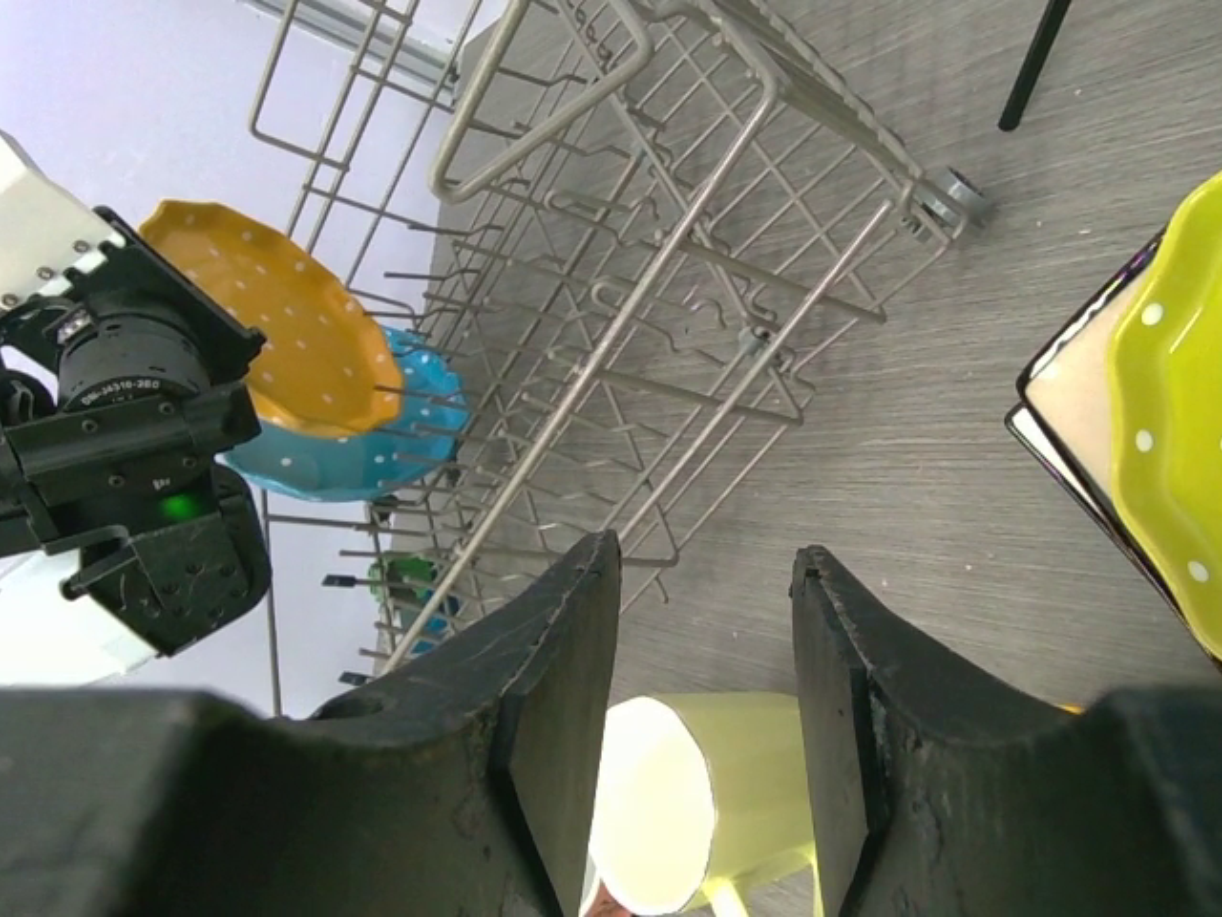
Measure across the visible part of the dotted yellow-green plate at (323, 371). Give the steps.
True span ≈ 18.8 cm
Opposite edges: (209, 203), (361, 433)
Span in the image = √((361 − 209)² + (433 − 203)²) = 276 px
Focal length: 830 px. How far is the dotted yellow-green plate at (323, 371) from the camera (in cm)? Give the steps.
Distance = focal length × true span / span in the image = 830 × 18.8 / 276 = 56.5 cm
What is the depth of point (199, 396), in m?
0.356
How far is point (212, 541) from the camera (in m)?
0.369
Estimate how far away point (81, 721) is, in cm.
3.3
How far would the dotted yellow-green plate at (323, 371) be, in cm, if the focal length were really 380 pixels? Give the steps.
Distance = focal length × true span / span in the image = 380 × 18.8 / 276 = 25.9 cm
